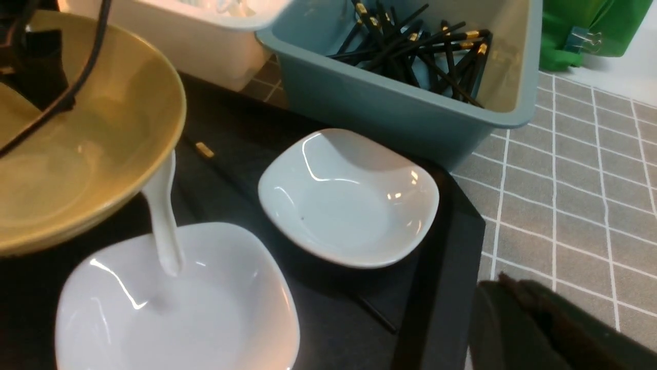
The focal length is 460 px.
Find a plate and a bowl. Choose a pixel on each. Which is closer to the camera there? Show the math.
Plate: pixel (208, 319), depth ≈ 30.2 cm
Bowl: pixel (350, 197), depth ≈ 38.6 cm
Compare the depths: 30.2 < 38.6
Closer: plate
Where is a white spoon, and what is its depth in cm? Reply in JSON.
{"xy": [156, 190], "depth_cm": 33.5}
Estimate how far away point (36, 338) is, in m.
0.278
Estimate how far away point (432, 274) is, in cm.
33.0
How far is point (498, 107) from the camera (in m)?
0.418
